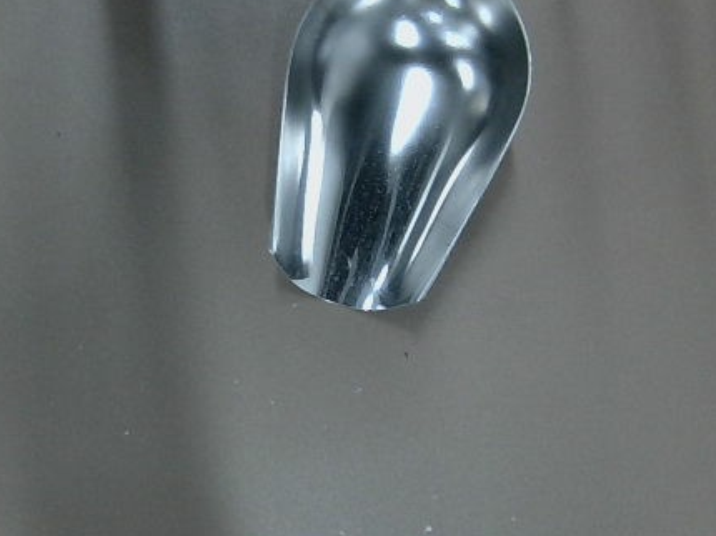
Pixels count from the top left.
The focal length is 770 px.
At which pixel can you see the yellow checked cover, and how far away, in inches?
No yellow checked cover in view, so I can't say.
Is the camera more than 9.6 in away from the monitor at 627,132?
I'd need a view that shows the monitor, and this one doesn't.
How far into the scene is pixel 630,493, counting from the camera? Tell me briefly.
The image puts pixel 630,493 at a depth of 14.0 in.
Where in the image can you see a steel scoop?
398,155
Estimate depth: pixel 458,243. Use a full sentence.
As far as I can tell, pixel 458,243 is 13.9 in from the camera.
